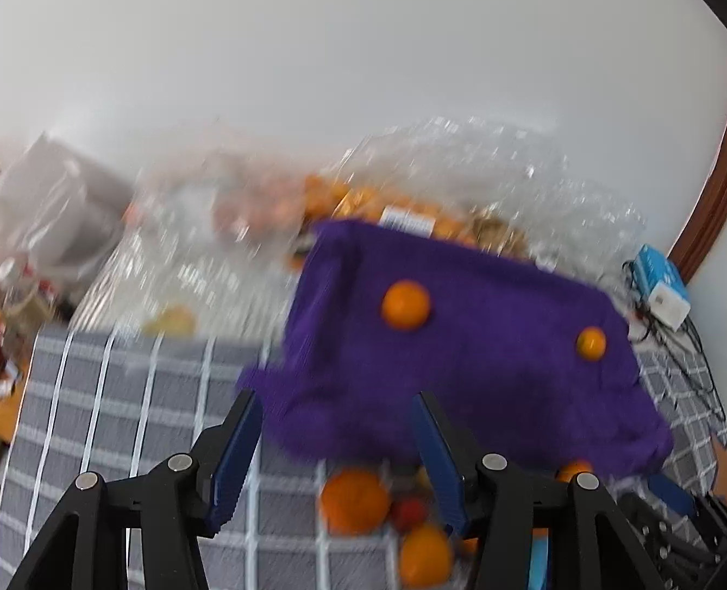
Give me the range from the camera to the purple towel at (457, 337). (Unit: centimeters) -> 28.4 cm.
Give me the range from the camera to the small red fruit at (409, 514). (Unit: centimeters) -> 16.6 cm.
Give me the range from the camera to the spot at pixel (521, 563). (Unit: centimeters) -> 4.1 cm.
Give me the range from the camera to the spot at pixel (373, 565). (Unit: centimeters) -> 15.4 cm.
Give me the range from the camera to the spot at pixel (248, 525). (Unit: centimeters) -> 15.6 cm.
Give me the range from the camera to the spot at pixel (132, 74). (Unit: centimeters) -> 29.0 cm.
